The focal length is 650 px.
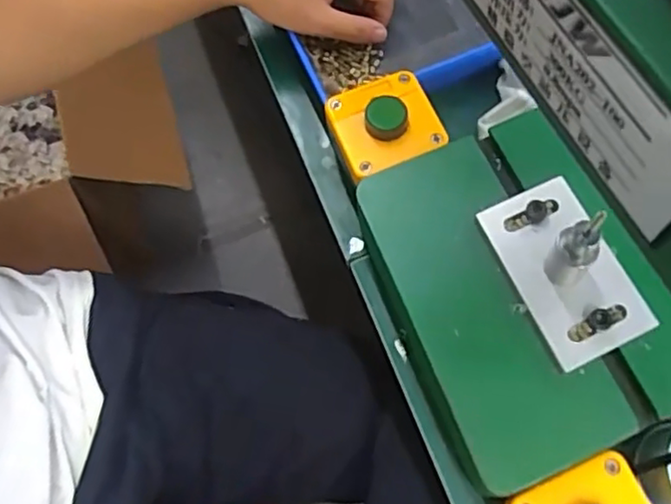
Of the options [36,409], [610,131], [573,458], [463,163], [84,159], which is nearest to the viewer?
[610,131]

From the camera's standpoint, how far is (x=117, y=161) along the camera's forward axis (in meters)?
1.03

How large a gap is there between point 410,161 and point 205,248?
95.5 cm

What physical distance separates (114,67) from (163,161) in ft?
0.53

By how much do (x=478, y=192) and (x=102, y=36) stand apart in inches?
12.15

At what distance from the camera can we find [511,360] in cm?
36.3

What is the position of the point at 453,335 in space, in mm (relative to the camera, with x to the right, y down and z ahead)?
(67, 44, 369)

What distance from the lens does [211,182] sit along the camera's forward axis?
132.9 centimetres

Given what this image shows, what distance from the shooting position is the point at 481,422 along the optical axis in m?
0.36

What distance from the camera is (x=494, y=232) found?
378mm

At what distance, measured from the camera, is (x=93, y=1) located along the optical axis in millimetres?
468

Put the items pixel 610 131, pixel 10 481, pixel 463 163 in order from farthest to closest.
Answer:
pixel 10 481 → pixel 463 163 → pixel 610 131

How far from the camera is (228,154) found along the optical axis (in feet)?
4.30

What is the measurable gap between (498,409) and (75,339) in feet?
1.14

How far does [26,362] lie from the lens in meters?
0.51

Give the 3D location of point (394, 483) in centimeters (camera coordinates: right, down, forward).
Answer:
(4.6, 16.7, 51.4)

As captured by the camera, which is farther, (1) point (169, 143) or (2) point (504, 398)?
(1) point (169, 143)

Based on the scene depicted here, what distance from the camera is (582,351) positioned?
35.1 cm

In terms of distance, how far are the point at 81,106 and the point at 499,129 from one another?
78.6 centimetres

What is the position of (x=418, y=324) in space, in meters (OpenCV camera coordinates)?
(0.048, 0.038, 0.373)

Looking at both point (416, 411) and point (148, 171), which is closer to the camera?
point (416, 411)

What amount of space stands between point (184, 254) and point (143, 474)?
0.69m
